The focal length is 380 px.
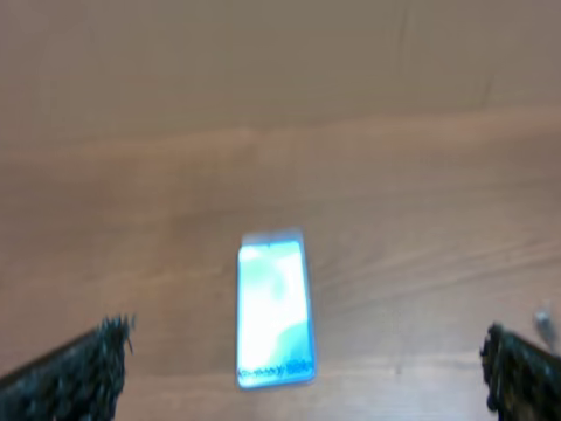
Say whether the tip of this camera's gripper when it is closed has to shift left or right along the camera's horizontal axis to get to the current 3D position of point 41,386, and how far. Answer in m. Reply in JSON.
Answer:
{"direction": "left", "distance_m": 0.049}

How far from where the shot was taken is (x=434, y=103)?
0.58 metres

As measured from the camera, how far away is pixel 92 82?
55.6 centimetres

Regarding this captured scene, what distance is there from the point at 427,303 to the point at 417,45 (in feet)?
1.15

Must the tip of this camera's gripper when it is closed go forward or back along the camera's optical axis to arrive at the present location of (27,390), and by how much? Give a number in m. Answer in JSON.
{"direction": "back", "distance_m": 0.027}

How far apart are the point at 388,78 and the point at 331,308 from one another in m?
0.35

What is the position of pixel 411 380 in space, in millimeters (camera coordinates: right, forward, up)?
(122, 342, -158)

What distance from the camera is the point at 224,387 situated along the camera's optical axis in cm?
36.1

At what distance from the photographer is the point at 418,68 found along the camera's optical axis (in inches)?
21.10

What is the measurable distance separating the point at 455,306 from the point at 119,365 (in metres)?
0.36

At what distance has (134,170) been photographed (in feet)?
1.88

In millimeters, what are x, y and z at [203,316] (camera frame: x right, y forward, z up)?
(-80, 411, -113)

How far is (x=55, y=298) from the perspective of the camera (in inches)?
17.65

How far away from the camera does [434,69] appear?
1.763 feet

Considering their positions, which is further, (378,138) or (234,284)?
(378,138)

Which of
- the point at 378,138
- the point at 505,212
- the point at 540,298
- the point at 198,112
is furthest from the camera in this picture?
the point at 198,112

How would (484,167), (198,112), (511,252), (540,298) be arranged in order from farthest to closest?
(198,112), (484,167), (511,252), (540,298)

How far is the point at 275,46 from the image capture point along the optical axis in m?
0.51

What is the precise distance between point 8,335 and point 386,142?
0.52 meters

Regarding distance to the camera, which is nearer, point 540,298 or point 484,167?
point 540,298

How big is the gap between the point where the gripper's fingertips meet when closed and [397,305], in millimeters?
324

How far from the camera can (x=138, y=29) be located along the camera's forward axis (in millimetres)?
499

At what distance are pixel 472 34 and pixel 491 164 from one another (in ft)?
0.59

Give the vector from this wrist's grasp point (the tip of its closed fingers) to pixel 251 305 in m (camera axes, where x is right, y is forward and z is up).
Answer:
(-0.035, 0.307, -0.066)

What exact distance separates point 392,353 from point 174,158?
0.41 meters

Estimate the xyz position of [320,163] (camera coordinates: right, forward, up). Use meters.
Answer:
(0.058, 0.537, 0.067)
